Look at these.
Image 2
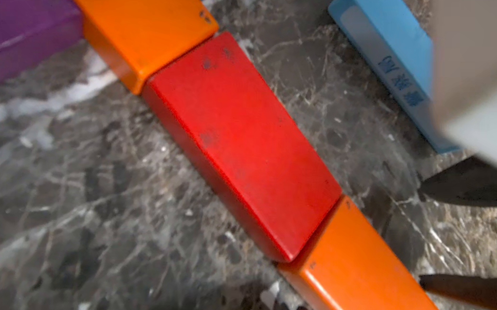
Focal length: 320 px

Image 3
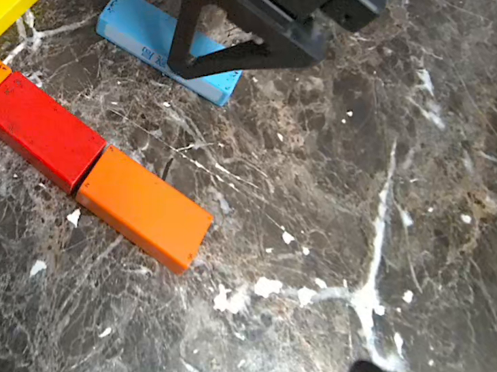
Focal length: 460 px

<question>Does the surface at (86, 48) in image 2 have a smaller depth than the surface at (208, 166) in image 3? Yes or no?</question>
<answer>Yes</answer>
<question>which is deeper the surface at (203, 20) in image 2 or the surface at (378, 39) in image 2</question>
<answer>The surface at (378, 39) in image 2</answer>
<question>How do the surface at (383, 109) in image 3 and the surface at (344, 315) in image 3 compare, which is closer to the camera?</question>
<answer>The surface at (344, 315) in image 3</answer>
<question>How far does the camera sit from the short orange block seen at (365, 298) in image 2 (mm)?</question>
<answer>98 millimeters</answer>
